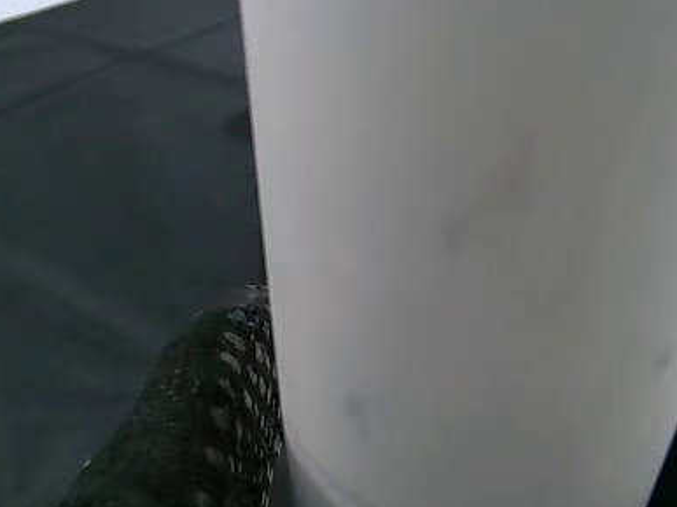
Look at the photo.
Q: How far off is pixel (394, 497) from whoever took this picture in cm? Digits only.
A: 5.7
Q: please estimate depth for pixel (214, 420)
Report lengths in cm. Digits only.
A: 6.5
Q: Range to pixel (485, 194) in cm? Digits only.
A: 4.9
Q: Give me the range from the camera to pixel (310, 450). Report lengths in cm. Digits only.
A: 6.2
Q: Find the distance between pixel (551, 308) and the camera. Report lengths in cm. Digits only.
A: 4.9
